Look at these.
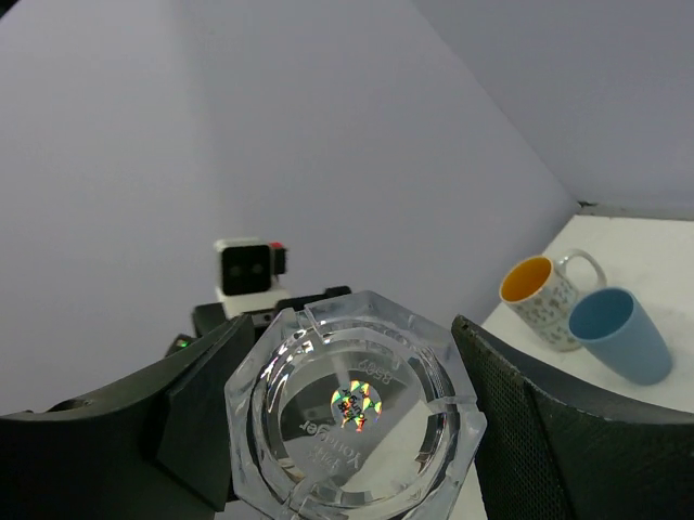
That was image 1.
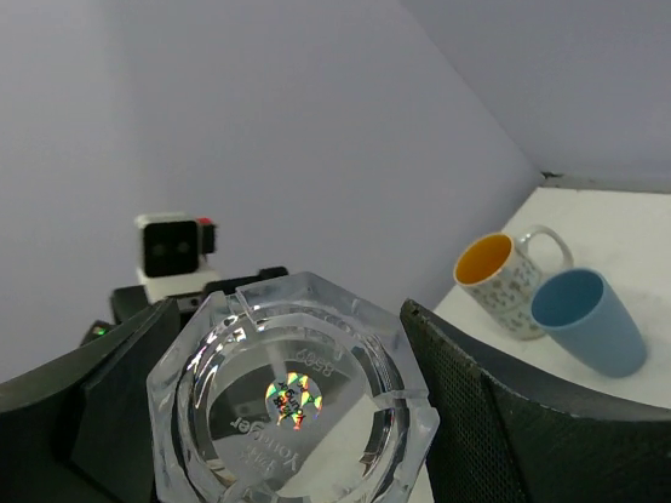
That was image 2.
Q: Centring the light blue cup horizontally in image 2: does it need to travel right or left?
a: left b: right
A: a
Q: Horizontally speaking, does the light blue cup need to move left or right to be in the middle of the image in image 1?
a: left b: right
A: a
